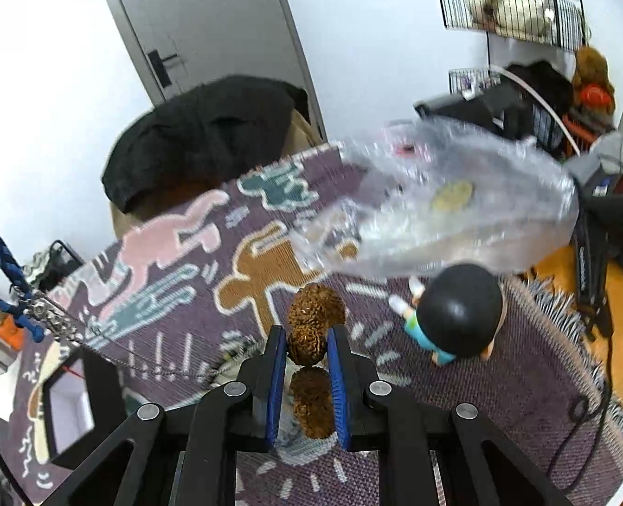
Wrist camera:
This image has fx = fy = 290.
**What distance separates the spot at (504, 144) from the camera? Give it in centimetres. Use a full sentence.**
The spot at (504, 144) has a depth from the camera of 19.5 centimetres.

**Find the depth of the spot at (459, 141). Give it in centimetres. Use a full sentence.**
The spot at (459, 141) lies at roughly 23.7 centimetres from the camera.

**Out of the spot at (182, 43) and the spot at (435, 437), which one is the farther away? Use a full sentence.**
Of the pair the spot at (182, 43) and the spot at (435, 437), the one farther out is the spot at (182, 43).

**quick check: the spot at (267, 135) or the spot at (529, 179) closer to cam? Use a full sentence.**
Of the spot at (267, 135) and the spot at (529, 179), the shallower in depth is the spot at (529, 179).

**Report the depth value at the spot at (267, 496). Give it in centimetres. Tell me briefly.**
The spot at (267, 496) sits 15.8 centimetres from the camera.

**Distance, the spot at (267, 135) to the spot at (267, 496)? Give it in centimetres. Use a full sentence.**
As the crow flies, the spot at (267, 135) to the spot at (267, 496) is 56.5 centimetres.

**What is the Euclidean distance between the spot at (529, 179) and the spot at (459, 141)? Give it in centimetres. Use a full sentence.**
The direct distance between the spot at (529, 179) and the spot at (459, 141) works out to 8.4 centimetres.

